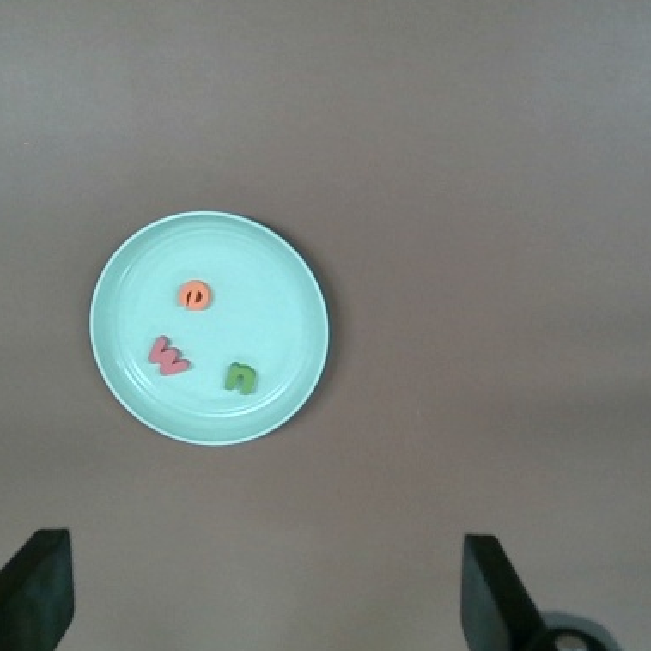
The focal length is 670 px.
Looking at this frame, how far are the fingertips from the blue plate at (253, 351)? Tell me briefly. Estimated at 16.0 inches.
